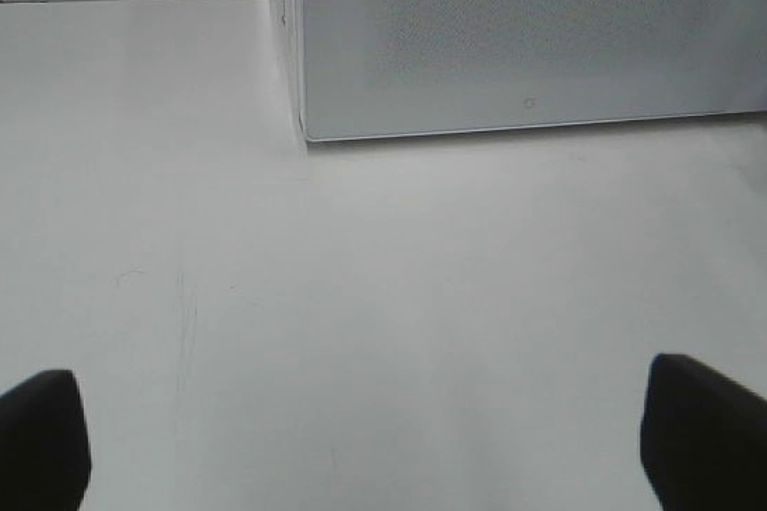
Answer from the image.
jaw tip to the microwave seen at (421, 35) distance (centimetres): 38.2
